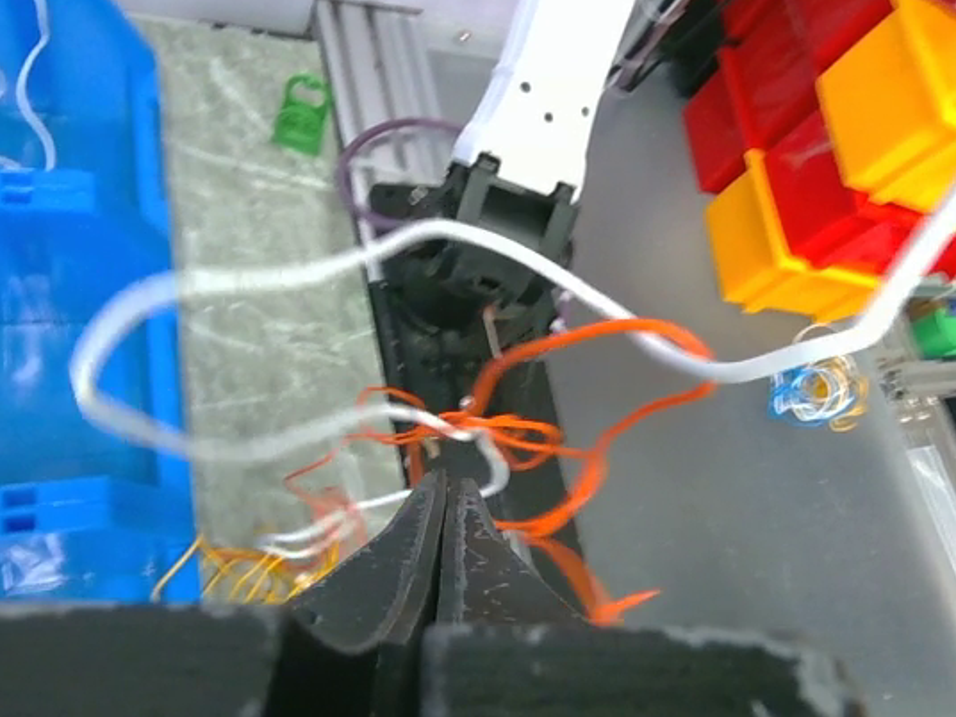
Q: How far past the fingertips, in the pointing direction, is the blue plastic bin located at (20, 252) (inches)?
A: 7.6
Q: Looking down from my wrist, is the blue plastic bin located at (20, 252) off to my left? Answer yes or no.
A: Yes
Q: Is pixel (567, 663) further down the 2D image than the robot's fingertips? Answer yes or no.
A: Yes
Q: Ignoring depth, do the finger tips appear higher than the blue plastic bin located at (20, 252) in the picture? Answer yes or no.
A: No
